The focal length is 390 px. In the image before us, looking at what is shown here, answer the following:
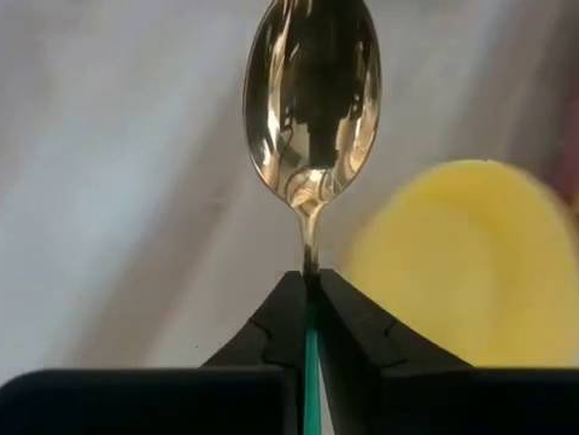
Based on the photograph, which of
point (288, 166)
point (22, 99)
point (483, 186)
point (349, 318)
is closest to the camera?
point (349, 318)

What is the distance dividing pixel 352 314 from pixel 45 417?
55mm

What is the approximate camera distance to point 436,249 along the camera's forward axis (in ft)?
0.699

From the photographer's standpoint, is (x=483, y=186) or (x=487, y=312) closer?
(x=483, y=186)

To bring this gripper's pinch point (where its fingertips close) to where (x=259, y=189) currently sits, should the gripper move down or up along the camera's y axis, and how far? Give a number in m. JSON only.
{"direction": "up", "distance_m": 0.035}

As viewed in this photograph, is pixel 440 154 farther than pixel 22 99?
Yes

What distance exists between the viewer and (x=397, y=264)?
0.206 meters

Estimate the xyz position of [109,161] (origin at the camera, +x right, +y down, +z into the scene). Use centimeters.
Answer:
(-8.5, -2.6, 18.0)

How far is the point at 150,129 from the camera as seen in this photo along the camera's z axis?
186mm

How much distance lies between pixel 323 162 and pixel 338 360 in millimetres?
48

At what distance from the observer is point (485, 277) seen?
221mm

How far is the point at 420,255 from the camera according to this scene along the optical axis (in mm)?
210

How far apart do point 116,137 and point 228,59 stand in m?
0.068

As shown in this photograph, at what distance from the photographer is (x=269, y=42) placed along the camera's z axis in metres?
0.093

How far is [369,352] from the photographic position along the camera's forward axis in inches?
2.48

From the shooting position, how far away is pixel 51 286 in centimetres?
17.1

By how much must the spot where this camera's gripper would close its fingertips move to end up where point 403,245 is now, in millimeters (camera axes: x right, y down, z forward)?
(53, -5, 97)

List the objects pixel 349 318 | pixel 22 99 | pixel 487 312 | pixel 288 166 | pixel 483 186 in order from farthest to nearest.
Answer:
pixel 487 312
pixel 483 186
pixel 22 99
pixel 288 166
pixel 349 318

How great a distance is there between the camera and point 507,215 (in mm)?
211

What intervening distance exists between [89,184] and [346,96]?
5.31 inches

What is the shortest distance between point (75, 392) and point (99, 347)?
0.535 ft

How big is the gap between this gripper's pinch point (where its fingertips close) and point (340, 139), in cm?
4.2

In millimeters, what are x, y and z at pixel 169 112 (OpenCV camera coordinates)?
(-59, -51, 189)

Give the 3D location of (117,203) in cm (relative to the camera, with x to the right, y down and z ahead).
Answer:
(-8.1, -0.7, 18.0)

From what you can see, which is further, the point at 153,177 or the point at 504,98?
the point at 504,98

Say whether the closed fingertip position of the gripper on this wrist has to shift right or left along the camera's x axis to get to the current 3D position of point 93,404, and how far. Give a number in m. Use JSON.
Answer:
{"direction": "left", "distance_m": 0.024}

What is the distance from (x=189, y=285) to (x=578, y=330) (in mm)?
189
